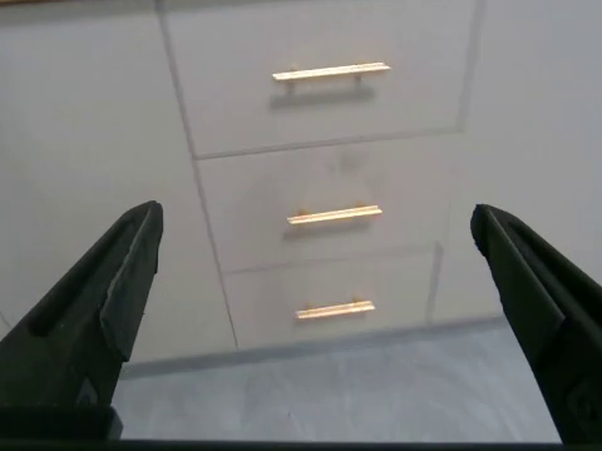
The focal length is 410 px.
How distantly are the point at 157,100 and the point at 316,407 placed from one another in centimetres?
64.3

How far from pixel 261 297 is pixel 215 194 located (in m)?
0.25

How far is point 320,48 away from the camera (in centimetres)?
54.7

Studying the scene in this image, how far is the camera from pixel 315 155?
0.64 meters

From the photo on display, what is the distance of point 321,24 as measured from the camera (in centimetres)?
53.0

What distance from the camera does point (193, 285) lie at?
75.4cm

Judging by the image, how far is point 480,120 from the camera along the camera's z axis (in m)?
0.66

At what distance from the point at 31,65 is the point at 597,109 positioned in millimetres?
841

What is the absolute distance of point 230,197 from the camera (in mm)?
657

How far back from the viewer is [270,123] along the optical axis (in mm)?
596

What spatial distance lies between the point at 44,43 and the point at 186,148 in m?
0.21

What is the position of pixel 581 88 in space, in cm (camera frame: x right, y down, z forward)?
(44.0, -21.6, 65.3)

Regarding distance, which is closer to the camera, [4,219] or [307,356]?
[4,219]

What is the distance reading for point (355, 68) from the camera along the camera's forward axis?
56.3cm

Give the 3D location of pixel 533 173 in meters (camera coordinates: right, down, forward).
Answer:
(0.414, -0.093, 0.740)

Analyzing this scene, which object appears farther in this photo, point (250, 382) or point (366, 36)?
point (250, 382)

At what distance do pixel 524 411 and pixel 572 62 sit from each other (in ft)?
2.10

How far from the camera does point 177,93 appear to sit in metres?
0.55

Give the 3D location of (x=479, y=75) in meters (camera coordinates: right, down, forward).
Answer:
(0.264, -0.222, 0.613)

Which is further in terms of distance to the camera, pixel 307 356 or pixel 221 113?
pixel 307 356

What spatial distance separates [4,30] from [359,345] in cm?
84.1
